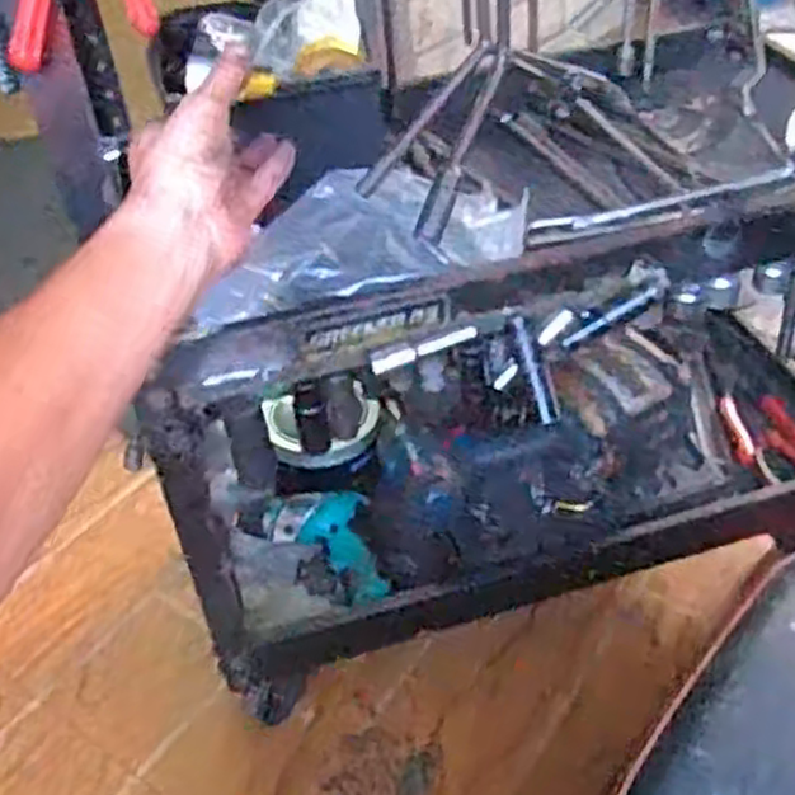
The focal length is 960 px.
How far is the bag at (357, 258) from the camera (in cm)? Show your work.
Edge pixels: (195, 307), (525, 224)
Actual span ≈ 25.1 cm
Apparent span = √((525 − 195)² + (307 − 224)²) = 340 px
Depth = focal length × actual span ÷ apparent span = 960 × 25.1 ÷ 340 = 70.9 cm
